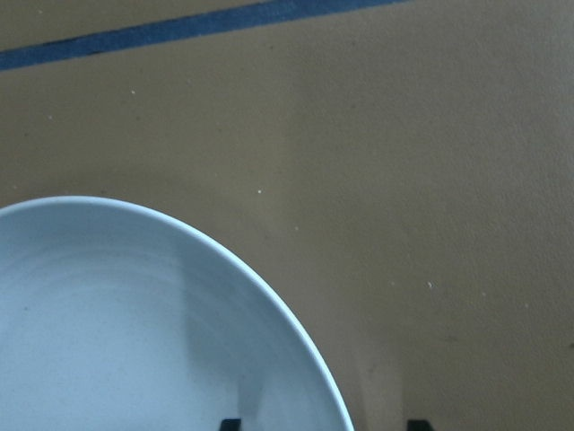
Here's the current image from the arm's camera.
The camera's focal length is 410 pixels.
1. Does the point at (336, 278) fall at a range of less than 7 cm from the camera?
no
2. Would you say the point at (5, 179) or the point at (341, 197) is farther from the camera?
the point at (5, 179)
3. Less than 12 cm from the camera: is that where the point at (127, 406) is?
no
4. What distance separates the point at (23, 365) from the camera in centimeters? Roughly is fine.
19 cm
